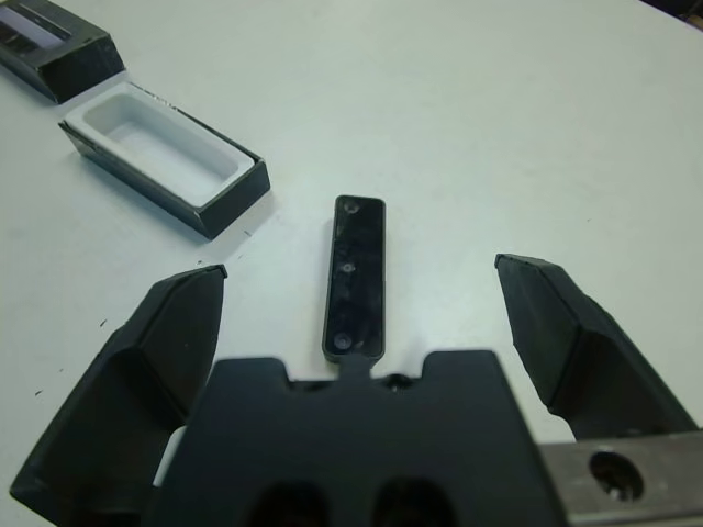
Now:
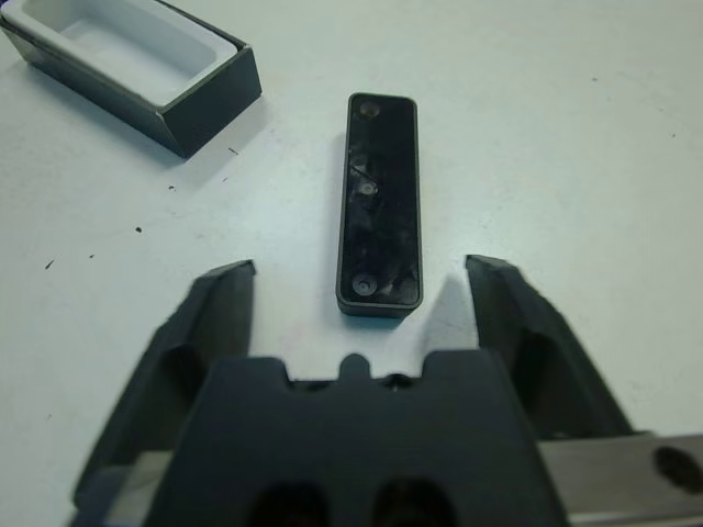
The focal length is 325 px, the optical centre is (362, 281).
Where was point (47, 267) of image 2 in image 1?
[101, 325]
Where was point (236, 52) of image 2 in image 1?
[253, 164]
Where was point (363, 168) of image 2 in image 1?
[344, 252]
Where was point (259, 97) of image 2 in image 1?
[269, 191]
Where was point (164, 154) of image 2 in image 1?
[194, 235]
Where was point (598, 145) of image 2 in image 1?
[528, 229]
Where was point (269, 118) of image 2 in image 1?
[275, 207]
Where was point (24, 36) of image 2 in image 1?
[83, 138]
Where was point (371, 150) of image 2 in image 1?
[351, 239]
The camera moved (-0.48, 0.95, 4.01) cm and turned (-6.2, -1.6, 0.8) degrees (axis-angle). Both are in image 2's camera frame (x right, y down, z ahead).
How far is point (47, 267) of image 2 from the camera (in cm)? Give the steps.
In image 1: (101, 325)
Lens distortion: small
Without the rotation = (101, 325) rotated by (6.2, 1.6, -0.8) degrees = (118, 292)
Parallax in x = 118 - 47 = 71 px
Pixels from centre = 118 - 362 = -244 px
Depth = (focal length * move right - pixels from centre * move ahead) / parallax = (325 * (-0.48) - (-244) * 4.01) / 71 = (-156 - (-978.44)) / 71 = 822.44 / 71 = 11.6 cm
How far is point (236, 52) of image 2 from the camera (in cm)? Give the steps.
In image 1: (253, 164)
Lens distortion: small
Without the rotation = (253, 164) rotated by (6.2, 1.6, -0.8) degrees = (256, 125)
Parallax in y = 125 - 52 = 73 px
Pixels from centre = 125 - 281 = -156 px
Depth = (focal length * move down - pixels from centre * move ahead) / parallax = (325 * 0.95 - (-156) * 4.01) / 73 = (308.75 - (-625.56)) / 73 = 934.31 / 73 = 12.8 cm
